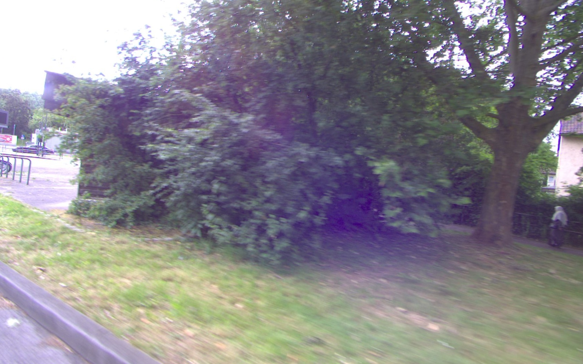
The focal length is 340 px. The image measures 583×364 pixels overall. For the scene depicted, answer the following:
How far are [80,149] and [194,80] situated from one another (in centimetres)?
253

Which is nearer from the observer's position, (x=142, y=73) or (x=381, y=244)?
(x=142, y=73)

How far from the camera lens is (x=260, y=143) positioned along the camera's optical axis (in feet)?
21.7

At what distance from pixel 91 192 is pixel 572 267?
11.5 metres

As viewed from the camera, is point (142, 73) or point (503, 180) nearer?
point (142, 73)

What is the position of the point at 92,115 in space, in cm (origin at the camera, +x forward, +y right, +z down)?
(630, -361, -116)

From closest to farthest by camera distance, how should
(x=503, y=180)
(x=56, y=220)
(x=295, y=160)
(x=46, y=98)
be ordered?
(x=295, y=160) < (x=56, y=220) < (x=46, y=98) < (x=503, y=180)

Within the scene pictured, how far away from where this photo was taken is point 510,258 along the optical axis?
7712 mm

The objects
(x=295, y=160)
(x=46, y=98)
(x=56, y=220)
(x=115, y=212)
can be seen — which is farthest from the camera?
(x=46, y=98)

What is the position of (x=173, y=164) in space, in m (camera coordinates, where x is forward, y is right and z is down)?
(6.48, -2.20, -0.31)

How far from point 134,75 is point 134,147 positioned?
1553mm

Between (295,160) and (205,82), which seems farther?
(205,82)

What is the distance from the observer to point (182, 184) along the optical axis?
5986mm

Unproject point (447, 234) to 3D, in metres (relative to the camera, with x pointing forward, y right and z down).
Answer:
(11.04, 5.03, 1.64)

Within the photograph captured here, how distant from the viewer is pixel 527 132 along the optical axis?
9.43m

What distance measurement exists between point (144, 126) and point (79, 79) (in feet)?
4.46

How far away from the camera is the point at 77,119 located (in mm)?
6157

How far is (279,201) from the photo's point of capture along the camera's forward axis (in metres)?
5.31

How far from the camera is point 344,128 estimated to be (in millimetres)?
7367

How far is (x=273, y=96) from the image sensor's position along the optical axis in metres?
7.36

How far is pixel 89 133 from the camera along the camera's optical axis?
7753 millimetres

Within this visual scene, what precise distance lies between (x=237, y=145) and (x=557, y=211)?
15.4 metres

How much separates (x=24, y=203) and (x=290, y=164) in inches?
270
